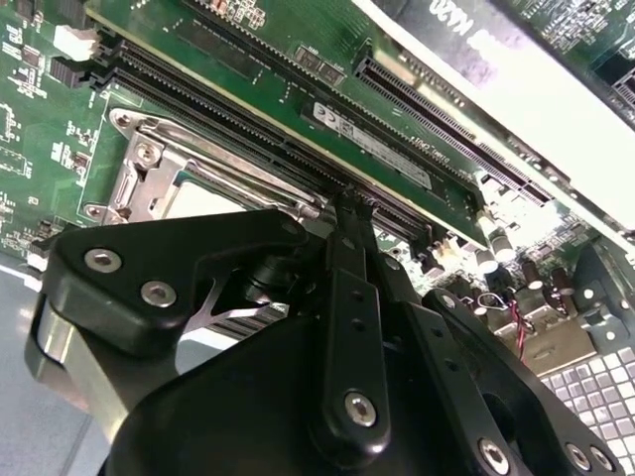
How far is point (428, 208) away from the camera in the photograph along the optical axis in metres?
0.12

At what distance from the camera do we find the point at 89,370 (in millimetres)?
69

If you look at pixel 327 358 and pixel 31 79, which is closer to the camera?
pixel 327 358

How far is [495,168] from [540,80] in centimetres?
8.5

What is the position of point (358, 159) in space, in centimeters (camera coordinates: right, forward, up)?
(1.3, 11.7, 2.3)

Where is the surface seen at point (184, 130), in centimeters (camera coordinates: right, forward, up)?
(-4.9, 14.5, 3.9)

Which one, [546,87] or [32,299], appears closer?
[546,87]

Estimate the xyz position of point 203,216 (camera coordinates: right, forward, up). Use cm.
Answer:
(-2.8, 9.9, 0.5)

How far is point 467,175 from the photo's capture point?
151 mm

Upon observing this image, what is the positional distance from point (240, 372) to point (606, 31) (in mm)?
135

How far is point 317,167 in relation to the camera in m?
0.15

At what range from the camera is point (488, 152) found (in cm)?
13.1

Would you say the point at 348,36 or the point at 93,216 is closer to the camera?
the point at 348,36

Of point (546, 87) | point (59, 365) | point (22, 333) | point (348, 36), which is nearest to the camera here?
point (546, 87)

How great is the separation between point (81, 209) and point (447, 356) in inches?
6.67

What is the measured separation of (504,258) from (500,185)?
35 mm

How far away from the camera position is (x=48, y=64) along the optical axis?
0.432ft

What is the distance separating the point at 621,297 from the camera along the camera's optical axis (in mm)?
167

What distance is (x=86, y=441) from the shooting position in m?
0.18

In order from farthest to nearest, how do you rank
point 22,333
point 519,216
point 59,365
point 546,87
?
point 22,333 > point 519,216 > point 59,365 > point 546,87

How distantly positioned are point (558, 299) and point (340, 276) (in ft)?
0.47

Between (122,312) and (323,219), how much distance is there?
88 mm

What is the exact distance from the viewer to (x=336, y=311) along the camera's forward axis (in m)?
0.08
